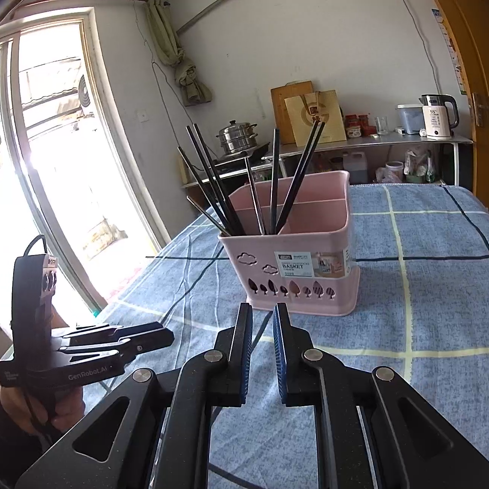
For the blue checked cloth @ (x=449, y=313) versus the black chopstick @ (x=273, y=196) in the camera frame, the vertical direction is down.
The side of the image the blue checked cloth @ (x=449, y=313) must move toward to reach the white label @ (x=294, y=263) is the left.
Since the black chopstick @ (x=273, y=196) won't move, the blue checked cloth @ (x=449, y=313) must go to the left in the image to meet it.
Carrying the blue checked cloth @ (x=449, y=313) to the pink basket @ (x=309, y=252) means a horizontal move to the left in the frame.
